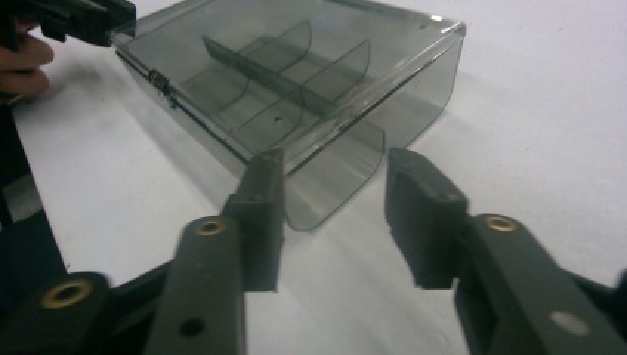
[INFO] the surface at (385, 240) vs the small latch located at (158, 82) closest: The surface at (385, 240).
